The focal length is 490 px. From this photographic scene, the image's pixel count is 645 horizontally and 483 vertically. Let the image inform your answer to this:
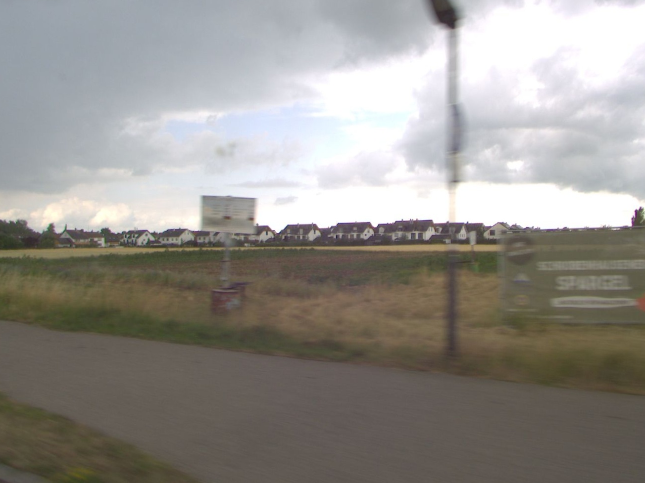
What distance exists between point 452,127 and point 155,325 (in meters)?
6.28

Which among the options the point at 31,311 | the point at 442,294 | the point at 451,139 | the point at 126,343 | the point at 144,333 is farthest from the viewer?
the point at 442,294

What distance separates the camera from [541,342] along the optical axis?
7.32 m

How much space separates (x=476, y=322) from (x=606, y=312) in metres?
2.43

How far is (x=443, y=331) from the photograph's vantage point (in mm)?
8984

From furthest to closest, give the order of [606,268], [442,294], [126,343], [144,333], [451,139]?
[442,294] > [606,268] > [144,333] > [126,343] > [451,139]

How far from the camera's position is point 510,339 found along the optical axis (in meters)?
7.55

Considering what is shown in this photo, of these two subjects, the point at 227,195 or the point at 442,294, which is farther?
the point at 442,294

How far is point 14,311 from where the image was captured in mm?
11558

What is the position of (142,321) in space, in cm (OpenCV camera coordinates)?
(-339, 145, 930)

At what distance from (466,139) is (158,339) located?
18.9ft

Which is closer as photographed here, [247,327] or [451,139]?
[451,139]

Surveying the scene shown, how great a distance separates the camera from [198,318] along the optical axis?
355 inches

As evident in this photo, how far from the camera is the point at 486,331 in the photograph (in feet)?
25.2

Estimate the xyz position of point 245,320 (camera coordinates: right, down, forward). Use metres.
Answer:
(-1.33, 1.31, 8.49)

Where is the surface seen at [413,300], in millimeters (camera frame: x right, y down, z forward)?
(2863, 1785, 15108)

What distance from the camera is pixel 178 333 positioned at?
839 centimetres

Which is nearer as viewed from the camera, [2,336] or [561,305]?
[2,336]

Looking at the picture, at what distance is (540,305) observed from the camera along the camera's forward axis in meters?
9.39

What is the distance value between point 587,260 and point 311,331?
221 inches

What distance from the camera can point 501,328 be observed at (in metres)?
8.78

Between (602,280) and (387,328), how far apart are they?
14.1 feet

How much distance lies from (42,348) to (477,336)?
693cm
